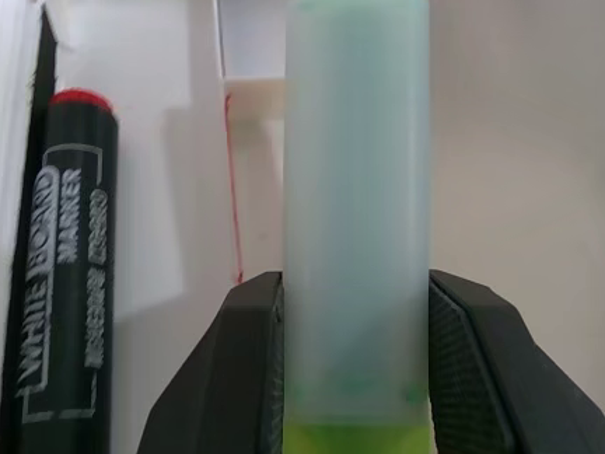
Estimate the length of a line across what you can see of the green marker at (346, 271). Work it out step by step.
Actual size: about 2.4 cm
Endpoints: (284, 271), (429, 271)
Size in the image = 429 - 284 = 145 px
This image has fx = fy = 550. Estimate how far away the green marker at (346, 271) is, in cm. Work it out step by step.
Distance = focal length * actual size / size in the image = 550 * 2.4 / 145 = 9.1 cm
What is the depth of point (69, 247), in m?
0.117
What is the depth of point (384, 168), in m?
0.090
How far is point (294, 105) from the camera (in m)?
0.094
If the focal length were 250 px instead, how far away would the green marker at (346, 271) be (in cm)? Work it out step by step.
Distance = focal length * actual size / size in the image = 250 * 2.4 / 145 = 4.1 cm
